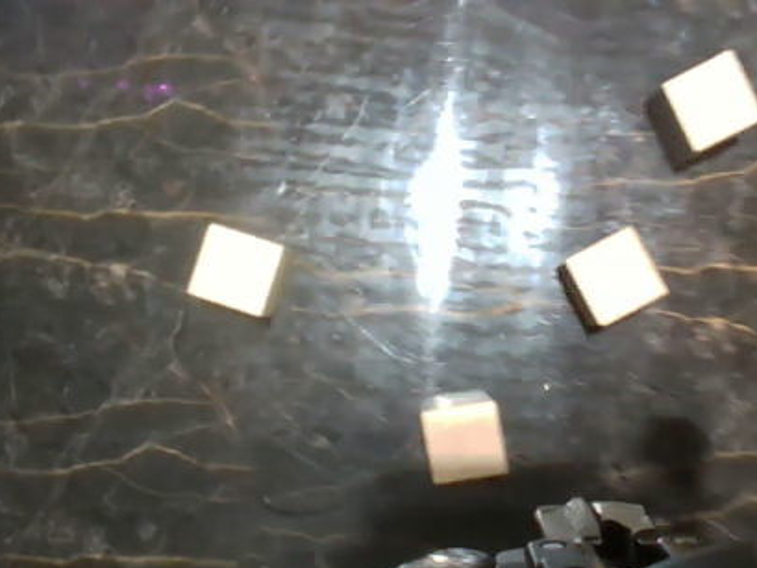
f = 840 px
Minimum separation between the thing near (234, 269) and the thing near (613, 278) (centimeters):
10.9
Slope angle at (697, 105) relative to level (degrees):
2
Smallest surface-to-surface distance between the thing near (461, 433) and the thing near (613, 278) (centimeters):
4.9
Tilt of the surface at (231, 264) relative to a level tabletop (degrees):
1
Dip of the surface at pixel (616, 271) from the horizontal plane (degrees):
3
